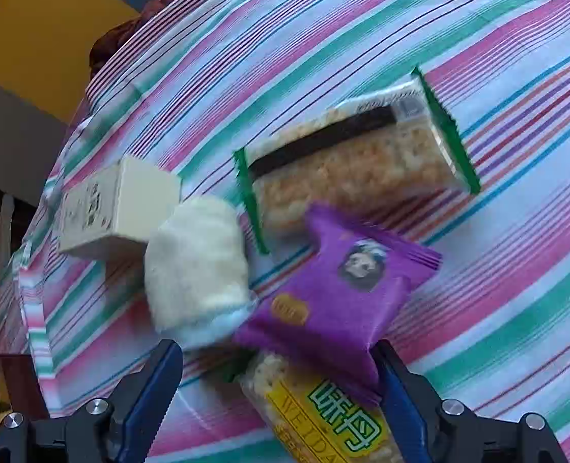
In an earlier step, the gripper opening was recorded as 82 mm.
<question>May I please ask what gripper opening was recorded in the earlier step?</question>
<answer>82 mm</answer>
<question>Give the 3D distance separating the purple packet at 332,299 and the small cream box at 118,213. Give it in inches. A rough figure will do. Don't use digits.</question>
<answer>Five inches</answer>
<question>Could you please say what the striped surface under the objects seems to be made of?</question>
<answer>Woven fabric</answer>
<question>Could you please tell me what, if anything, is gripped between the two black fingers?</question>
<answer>Nothing appears gripped; the fingers are apart</answer>
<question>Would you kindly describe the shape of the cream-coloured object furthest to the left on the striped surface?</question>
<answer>It is a small rectangular block with flat sides, like a box.</answer>
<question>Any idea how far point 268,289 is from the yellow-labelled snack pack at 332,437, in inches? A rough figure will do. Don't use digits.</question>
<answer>Three inches</answer>
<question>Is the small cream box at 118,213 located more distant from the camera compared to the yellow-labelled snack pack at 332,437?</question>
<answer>Yes</answer>
